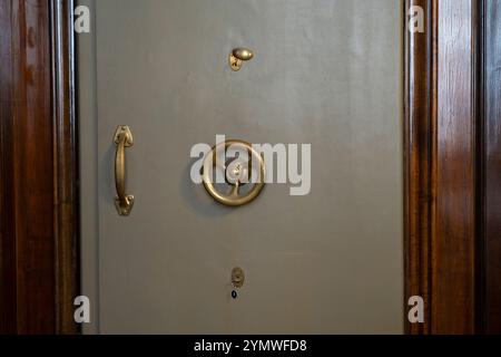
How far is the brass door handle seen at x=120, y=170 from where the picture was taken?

around 1.74m

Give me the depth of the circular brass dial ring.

around 1.76m

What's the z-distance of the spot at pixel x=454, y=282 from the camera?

around 1.74m

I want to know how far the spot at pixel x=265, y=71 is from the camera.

around 1.74m

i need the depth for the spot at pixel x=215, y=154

around 1.75m

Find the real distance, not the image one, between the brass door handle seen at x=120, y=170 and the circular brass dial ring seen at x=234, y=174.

around 0.30m

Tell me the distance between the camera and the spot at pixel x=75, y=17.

around 1.75m

